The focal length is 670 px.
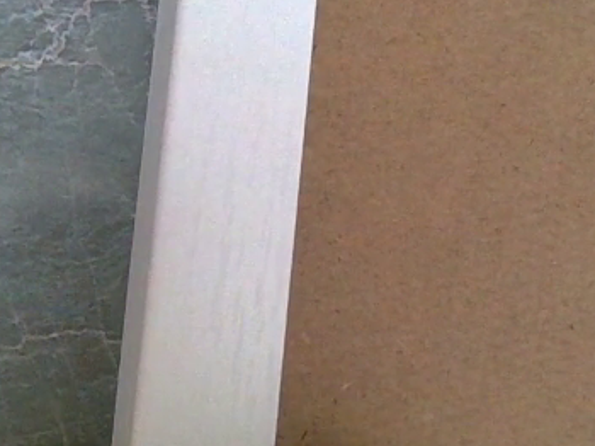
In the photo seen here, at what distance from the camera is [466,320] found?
11.2 centimetres

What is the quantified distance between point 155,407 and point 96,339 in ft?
0.092

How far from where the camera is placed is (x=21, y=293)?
0.097 m

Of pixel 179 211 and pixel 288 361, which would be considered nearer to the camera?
pixel 179 211

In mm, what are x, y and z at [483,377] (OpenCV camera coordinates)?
(31, 25, 113)

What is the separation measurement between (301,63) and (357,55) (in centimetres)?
2.6

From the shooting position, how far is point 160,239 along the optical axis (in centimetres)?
7.9

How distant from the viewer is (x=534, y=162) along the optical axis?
11.9cm

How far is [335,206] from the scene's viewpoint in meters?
0.107

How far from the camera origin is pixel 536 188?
118 mm

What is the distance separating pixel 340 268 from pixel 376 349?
14 mm

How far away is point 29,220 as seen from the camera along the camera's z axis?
9.8cm

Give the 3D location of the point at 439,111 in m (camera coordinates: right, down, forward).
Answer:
(0.023, -0.018, 0.114)

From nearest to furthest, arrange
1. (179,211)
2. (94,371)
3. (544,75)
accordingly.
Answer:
(179,211) → (94,371) → (544,75)

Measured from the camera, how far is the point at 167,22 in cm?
8.7

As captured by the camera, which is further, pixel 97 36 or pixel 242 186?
pixel 97 36

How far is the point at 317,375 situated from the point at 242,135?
41 mm

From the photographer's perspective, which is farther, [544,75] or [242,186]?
[544,75]

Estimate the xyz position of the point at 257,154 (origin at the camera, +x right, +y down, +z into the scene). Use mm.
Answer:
(-5, -9, 84)

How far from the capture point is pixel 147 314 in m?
0.078

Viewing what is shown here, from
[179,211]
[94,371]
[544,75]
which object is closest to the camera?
[179,211]

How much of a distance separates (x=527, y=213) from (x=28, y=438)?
0.089 meters
